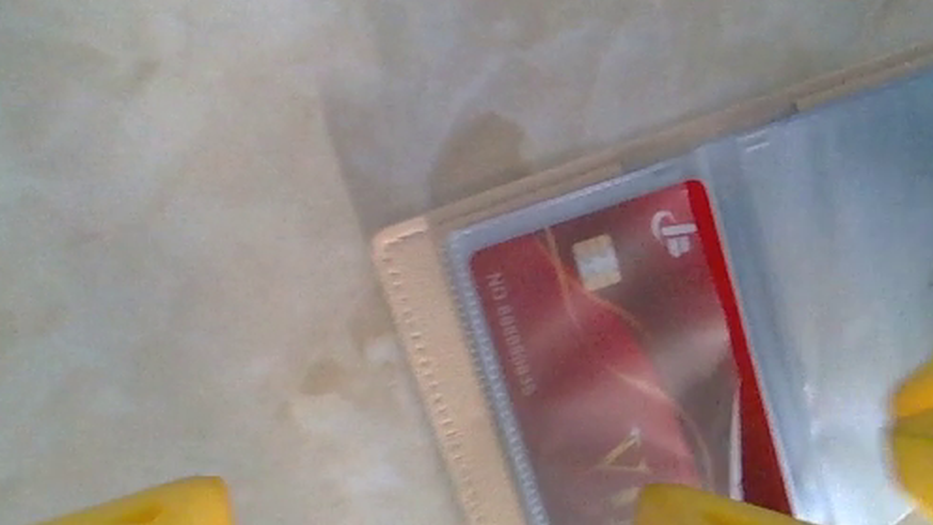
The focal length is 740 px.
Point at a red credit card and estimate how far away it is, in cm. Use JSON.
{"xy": [612, 313], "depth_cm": 15.9}
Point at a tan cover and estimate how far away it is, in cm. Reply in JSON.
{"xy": [411, 262], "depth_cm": 16.6}
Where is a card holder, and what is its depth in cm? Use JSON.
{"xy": [871, 194], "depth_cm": 17.3}
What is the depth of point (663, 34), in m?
0.166
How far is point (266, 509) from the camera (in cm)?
16.8
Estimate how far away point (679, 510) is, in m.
0.081
